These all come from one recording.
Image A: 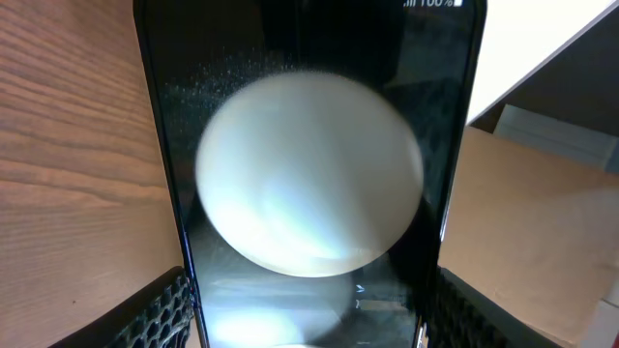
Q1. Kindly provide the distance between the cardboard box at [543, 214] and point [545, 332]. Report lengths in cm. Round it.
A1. ~28 cm

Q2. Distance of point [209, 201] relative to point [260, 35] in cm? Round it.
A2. ~4 cm

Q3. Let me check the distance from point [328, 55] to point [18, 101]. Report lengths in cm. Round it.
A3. ~22 cm

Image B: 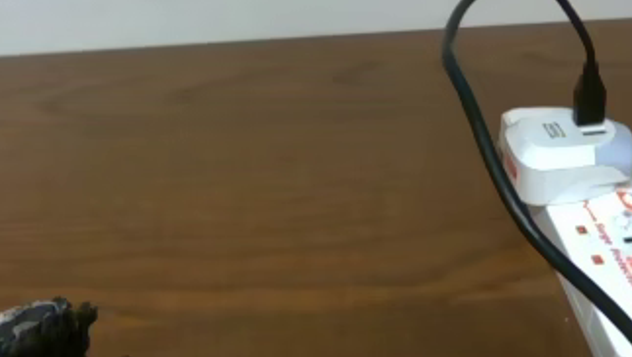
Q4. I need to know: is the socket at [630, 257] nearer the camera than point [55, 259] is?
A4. Yes

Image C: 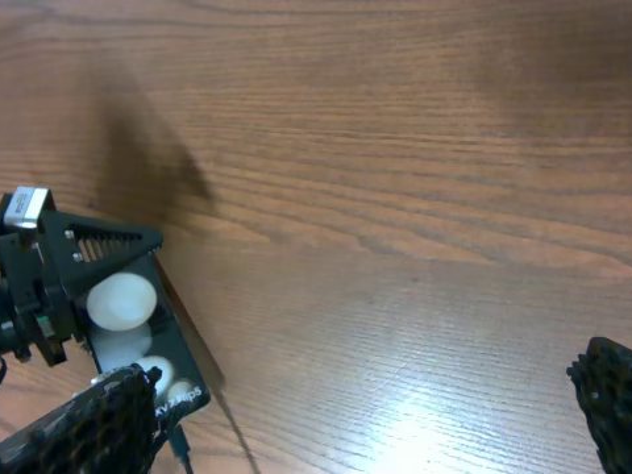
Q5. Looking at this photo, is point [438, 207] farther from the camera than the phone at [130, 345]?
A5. No

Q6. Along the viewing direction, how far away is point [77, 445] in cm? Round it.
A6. ~8 cm

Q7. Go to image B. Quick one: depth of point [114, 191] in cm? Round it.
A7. ~43 cm

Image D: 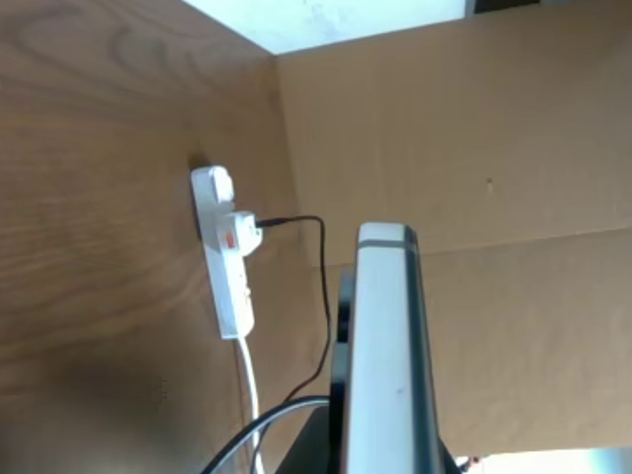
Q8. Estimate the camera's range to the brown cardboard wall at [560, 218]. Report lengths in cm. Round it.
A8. ~96 cm

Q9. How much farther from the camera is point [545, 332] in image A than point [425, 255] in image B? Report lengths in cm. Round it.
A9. 39 cm

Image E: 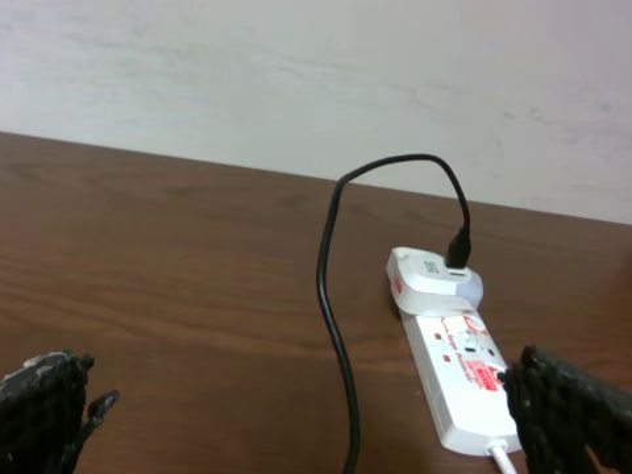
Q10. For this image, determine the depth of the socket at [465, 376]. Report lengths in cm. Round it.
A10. ~30 cm

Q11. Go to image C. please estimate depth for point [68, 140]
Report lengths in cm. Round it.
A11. ~49 cm

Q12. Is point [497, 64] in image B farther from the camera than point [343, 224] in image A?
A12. Yes

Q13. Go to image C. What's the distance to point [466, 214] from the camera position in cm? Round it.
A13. ~30 cm

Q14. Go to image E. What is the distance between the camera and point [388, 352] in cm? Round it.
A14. ~34 cm

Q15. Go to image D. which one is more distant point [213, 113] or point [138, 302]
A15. Point [213, 113]

